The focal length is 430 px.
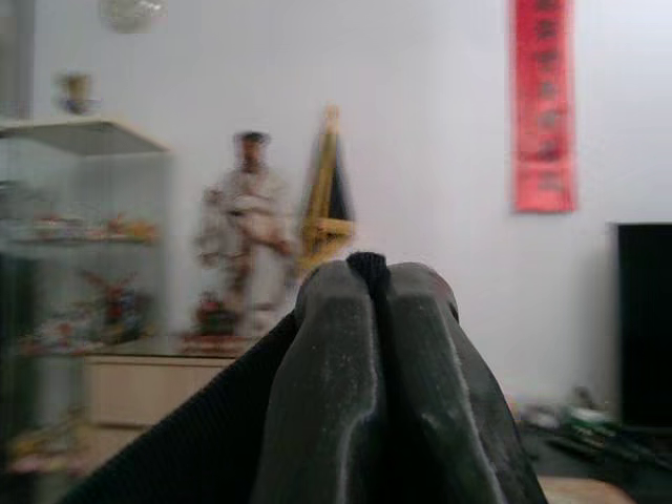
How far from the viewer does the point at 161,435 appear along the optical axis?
3.15 inches

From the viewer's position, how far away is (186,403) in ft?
0.28

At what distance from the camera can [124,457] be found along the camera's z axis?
0.08 m

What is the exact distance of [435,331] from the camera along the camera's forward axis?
65 mm

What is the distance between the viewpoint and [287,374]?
70mm

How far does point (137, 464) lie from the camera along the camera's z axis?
78mm

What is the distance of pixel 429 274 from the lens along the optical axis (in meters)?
0.09

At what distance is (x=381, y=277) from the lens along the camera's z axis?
87 mm

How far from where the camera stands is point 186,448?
7.7 cm
